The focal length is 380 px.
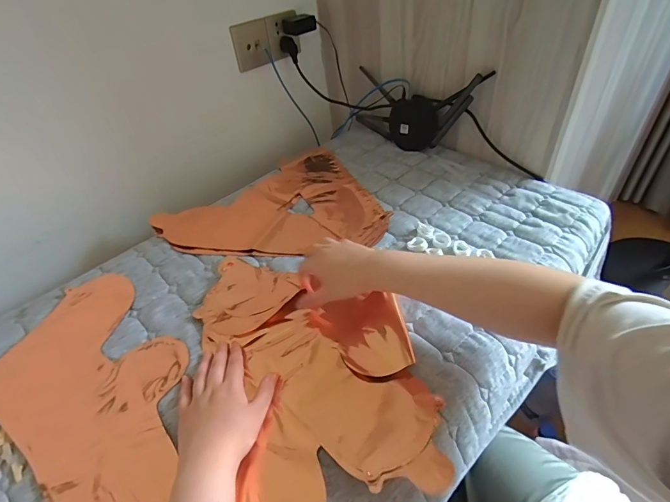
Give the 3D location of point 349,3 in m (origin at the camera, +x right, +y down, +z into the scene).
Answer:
(0.032, -0.533, 0.812)

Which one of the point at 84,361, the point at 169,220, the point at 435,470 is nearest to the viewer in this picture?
the point at 435,470

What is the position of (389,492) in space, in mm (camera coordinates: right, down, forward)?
(56, 248, 385)

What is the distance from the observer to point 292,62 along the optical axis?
86.6cm

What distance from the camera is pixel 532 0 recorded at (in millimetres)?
568

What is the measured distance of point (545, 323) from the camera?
392mm

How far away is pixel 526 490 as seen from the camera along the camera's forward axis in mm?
533

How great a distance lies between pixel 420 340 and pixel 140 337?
0.397m

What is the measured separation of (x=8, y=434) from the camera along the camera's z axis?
464mm

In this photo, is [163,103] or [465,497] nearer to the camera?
[465,497]

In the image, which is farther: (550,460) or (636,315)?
(550,460)

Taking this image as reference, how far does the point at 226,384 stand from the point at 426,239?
373mm

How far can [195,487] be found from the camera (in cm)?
35.7

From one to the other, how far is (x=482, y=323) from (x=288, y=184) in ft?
1.635

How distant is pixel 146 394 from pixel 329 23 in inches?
33.05

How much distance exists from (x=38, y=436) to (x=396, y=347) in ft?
1.434

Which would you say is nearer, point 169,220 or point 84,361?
point 84,361

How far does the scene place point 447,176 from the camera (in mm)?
733

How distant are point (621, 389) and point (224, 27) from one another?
86.8cm

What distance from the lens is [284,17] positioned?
82.1 cm

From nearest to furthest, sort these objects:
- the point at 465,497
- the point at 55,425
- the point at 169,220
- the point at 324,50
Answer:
the point at 55,425, the point at 465,497, the point at 169,220, the point at 324,50

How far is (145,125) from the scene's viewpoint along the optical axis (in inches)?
31.07

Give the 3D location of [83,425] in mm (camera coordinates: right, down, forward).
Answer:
(-300, 209, 462)
